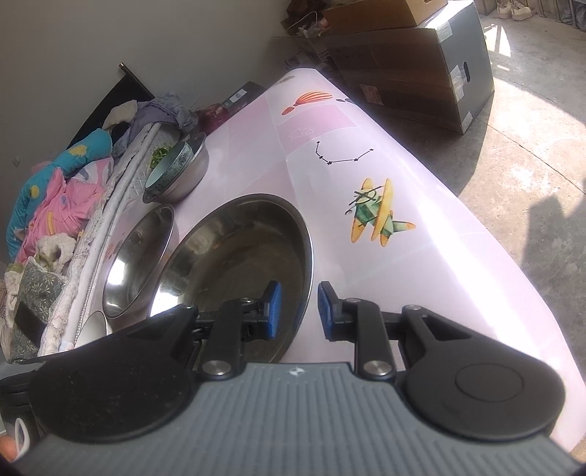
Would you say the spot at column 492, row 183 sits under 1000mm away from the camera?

yes

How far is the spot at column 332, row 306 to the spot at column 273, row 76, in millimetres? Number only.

2040

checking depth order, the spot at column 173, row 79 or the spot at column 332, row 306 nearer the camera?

spot at column 332, row 306

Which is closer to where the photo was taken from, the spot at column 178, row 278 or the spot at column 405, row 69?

spot at column 178, row 278

